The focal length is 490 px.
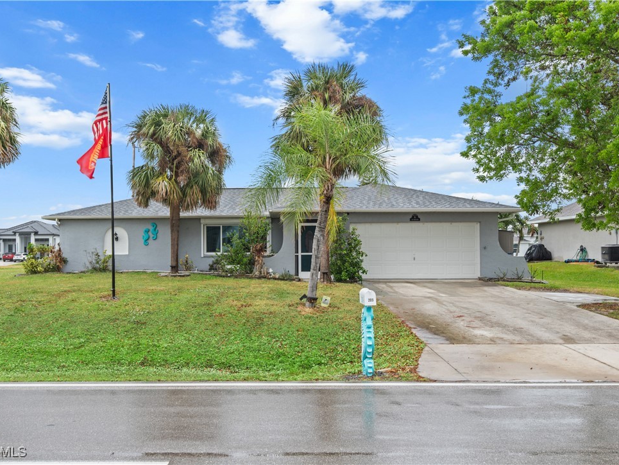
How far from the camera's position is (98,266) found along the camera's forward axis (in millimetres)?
20750

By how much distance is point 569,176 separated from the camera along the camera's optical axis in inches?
517

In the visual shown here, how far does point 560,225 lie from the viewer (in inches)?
1266

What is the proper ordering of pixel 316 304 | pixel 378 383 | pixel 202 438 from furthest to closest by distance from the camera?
pixel 316 304
pixel 378 383
pixel 202 438

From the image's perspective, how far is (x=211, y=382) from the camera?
6964 mm

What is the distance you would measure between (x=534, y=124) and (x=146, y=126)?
42.8 feet

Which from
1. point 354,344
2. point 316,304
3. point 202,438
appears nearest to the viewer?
point 202,438

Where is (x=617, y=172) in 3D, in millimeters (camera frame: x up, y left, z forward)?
(1302, -6677, 10785)

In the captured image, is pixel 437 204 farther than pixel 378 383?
Yes

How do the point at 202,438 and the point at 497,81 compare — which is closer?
the point at 202,438

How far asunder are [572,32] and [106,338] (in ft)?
39.3

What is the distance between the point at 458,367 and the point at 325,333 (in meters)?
2.91

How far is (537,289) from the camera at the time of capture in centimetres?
1667

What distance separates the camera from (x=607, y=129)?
38.1 ft

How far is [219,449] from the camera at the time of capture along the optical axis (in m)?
4.36

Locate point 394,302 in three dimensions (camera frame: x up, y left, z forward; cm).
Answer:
(-199, -241, 1391)

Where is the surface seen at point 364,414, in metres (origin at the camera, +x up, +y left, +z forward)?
(-1.99, -0.60, 5.37)

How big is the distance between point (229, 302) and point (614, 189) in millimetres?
9742

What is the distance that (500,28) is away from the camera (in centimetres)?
1313

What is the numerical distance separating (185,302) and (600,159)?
10.3 metres

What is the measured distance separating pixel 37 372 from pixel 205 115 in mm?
13239

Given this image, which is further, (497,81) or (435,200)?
(435,200)

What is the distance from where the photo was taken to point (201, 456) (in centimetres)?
421
